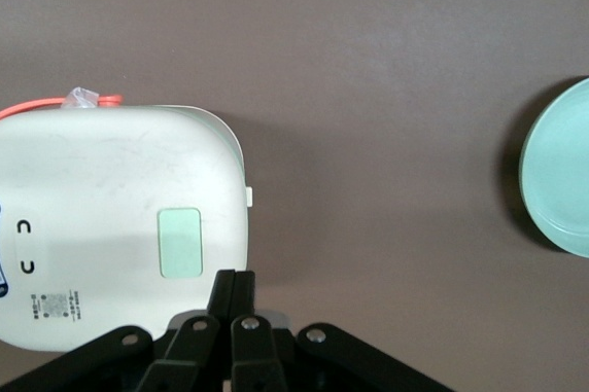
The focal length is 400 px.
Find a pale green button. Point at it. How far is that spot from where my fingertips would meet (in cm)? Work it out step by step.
Where the fingertips would meet: at (239, 282), depth ≈ 15.5 cm
Pale green button: at (179, 243), depth ≈ 24.1 cm
Ahead = object depth - fingertip depth = 24.1 - 15.5 = 8.6 cm
Right of the fingertips ≈ -4.2 cm
Down from the fingertips ≈ 0.6 cm
Straight-line distance = √(ahead² + right² + down²) = √(8.6² + (-4.2)² + 0.6²) = 9.6 cm
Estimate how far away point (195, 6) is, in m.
0.401
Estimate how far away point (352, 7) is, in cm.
40.4
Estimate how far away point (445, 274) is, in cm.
44.3
